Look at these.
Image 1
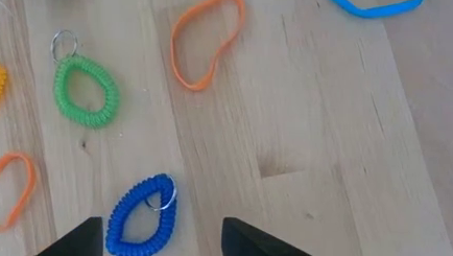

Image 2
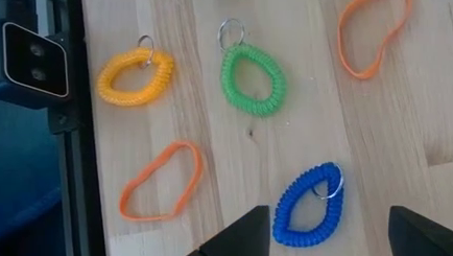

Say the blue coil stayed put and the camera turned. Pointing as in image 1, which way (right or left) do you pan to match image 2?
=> left
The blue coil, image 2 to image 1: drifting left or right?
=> left
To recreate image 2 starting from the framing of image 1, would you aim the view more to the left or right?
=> left
